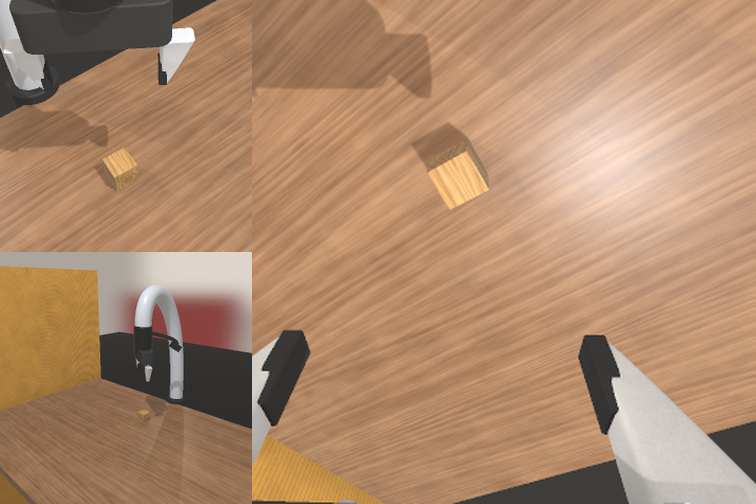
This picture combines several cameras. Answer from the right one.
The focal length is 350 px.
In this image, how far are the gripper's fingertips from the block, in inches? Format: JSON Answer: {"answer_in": 6.1}
